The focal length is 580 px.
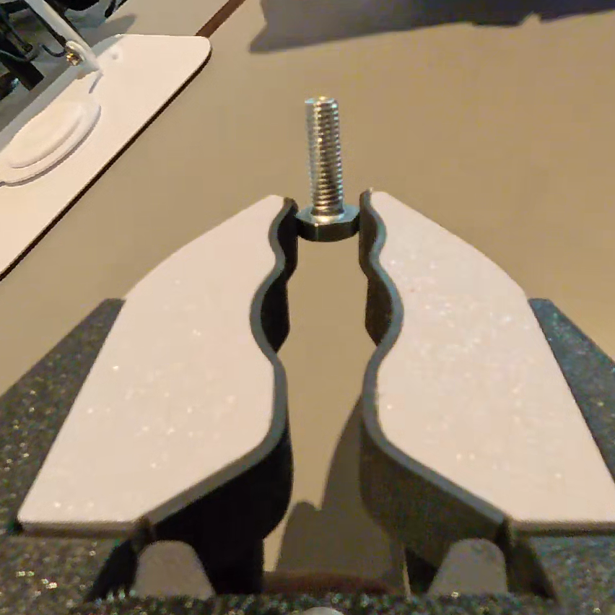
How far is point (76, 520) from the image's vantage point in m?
0.067

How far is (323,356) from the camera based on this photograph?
0.206m

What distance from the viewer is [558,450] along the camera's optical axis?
7.3cm

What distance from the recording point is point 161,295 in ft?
0.318

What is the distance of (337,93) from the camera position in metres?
0.290

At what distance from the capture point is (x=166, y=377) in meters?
0.083

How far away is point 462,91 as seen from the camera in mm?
249

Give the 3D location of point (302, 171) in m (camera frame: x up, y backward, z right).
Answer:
(0.065, -0.269, -0.002)

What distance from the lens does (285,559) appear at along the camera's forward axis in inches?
6.85

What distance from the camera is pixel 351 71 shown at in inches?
11.61
